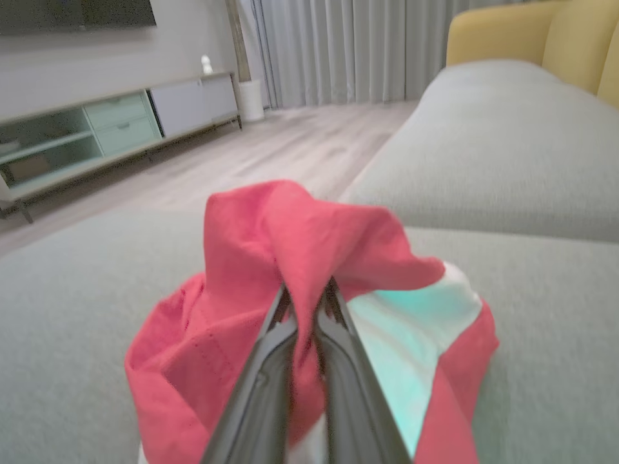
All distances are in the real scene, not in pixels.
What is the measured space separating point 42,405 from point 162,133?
236.5cm

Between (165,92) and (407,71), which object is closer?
(165,92)

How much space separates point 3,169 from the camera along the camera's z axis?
1588mm

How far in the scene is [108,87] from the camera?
222.1 centimetres

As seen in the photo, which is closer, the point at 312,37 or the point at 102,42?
the point at 102,42

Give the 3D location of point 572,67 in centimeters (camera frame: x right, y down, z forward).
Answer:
(111.0, -69.3, 136.0)

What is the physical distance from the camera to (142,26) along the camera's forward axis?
2342 millimetres

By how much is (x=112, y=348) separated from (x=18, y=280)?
0.22m

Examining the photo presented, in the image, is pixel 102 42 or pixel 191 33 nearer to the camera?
pixel 102 42

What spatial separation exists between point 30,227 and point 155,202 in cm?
63.6

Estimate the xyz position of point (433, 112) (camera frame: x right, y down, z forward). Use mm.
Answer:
(339, -327, 897)

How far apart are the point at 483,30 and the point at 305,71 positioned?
1.94 meters

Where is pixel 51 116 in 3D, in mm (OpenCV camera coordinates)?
(-1484, -665, 1814)

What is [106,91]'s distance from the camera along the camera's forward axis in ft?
7.24

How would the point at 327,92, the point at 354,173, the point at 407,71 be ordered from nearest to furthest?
the point at 354,173
the point at 407,71
the point at 327,92

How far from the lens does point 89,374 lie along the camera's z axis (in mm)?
199

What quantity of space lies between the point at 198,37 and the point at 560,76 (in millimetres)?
2766

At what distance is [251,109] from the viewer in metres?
3.22

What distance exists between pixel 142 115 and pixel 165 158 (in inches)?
14.98

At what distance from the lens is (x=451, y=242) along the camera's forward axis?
0.30 m

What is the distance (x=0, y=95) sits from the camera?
5.495 feet

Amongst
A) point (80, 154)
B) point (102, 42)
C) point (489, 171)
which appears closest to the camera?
point (489, 171)

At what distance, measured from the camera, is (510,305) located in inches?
8.23
